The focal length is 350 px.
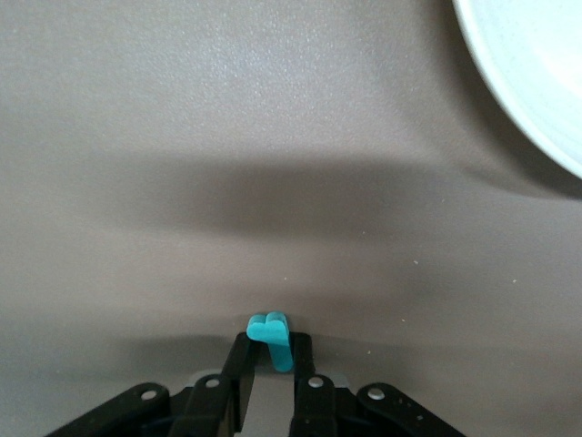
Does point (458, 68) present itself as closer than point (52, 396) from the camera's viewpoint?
Yes

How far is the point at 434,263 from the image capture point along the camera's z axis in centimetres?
14.9

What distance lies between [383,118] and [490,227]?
2.52 inches

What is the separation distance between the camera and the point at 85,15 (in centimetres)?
12.3

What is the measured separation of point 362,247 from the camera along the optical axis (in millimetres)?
147

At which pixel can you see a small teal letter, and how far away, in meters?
[272,336], 0.148 meters

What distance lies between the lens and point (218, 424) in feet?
0.300

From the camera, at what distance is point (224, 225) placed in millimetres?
144

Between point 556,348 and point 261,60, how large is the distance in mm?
179

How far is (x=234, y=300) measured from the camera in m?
0.152

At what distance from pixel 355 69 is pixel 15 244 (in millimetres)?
153

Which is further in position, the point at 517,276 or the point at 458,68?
the point at 517,276

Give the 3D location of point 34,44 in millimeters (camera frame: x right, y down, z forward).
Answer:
(-93, -64, 125)

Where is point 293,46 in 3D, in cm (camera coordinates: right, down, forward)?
(0.0, -6.3, 12.7)

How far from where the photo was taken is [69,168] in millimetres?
137

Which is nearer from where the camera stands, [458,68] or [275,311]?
[458,68]

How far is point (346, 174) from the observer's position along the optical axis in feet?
0.456

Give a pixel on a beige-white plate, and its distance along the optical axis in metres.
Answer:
(508, 82), 0.118 metres

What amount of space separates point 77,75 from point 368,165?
11.4 cm
